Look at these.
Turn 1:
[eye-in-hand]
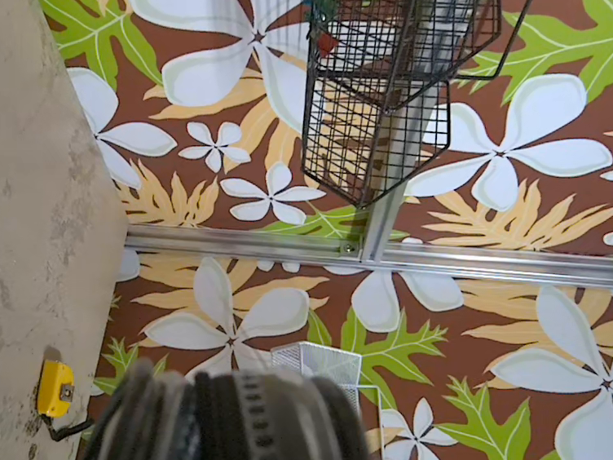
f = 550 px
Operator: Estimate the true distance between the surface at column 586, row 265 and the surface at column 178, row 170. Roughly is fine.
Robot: 601 millimeters
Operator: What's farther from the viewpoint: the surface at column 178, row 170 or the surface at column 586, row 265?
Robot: the surface at column 586, row 265
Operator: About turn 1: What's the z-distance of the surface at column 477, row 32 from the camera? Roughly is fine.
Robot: 564 millimeters
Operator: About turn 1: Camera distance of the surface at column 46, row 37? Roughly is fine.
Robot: 542 millimeters
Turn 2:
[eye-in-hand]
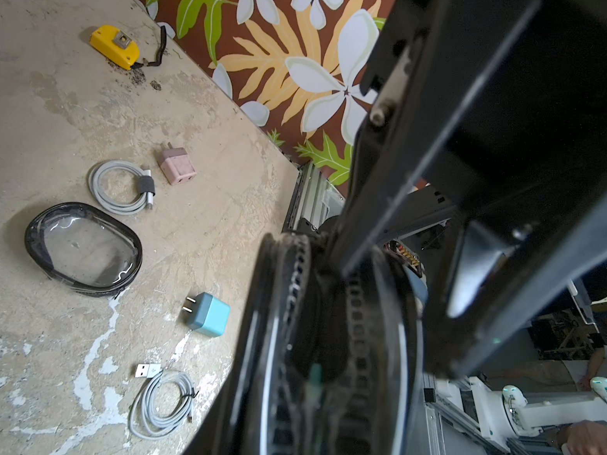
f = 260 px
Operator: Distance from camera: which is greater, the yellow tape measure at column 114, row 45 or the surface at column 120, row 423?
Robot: the yellow tape measure at column 114, row 45
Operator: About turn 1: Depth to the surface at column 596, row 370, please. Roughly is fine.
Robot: 851 millimeters
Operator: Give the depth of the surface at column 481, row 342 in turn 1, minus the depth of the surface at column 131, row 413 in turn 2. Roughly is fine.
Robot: 604 millimeters
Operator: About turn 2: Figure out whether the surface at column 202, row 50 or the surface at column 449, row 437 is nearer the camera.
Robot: the surface at column 202, row 50
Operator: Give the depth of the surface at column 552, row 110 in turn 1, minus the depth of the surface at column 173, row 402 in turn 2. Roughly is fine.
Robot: 378 millimeters
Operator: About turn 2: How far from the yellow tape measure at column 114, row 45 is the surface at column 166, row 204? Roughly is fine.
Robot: 249 millimeters
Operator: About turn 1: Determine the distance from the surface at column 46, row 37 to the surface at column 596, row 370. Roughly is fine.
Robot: 807 millimeters
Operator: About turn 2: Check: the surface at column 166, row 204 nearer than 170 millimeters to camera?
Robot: no
